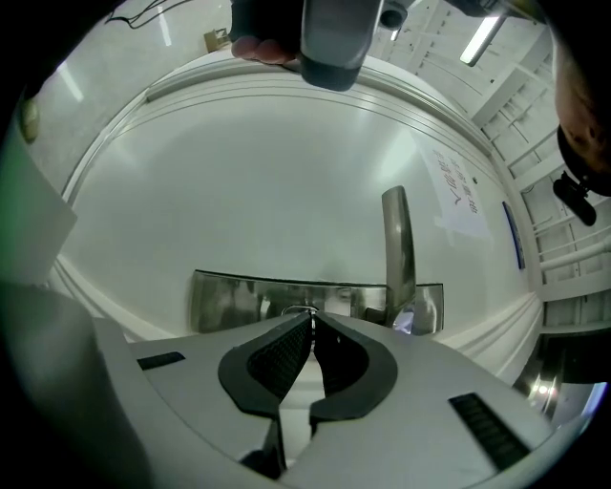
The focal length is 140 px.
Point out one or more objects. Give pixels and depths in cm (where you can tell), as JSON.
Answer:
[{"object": "silver lever handle", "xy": [398, 249], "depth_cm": 10.7}, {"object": "small metal key", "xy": [311, 328]}, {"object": "brushed-metal lock plate", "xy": [230, 301], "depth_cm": 12.7}]

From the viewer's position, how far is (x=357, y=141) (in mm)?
222

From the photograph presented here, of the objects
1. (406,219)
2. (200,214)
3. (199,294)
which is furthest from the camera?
(200,214)

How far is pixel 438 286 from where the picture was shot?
153 mm

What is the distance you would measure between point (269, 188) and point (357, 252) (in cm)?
13.3

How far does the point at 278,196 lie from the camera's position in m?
0.172

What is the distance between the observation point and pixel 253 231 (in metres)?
0.155

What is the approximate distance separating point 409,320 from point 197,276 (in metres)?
0.212

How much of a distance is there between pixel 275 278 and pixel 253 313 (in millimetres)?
41

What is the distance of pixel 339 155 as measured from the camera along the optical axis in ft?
0.672

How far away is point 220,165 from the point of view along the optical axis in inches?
7.08

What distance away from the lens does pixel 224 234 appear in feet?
0.494

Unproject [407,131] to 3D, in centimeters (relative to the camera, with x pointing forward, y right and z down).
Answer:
(26.4, 25.0, -28.1)

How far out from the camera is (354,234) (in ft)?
0.544

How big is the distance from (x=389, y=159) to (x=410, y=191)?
0.237 feet

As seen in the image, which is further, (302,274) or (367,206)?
(367,206)

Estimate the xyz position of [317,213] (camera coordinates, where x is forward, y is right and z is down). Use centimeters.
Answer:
(16.9, 1.2, -3.5)

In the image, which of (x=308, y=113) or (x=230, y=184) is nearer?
(x=230, y=184)
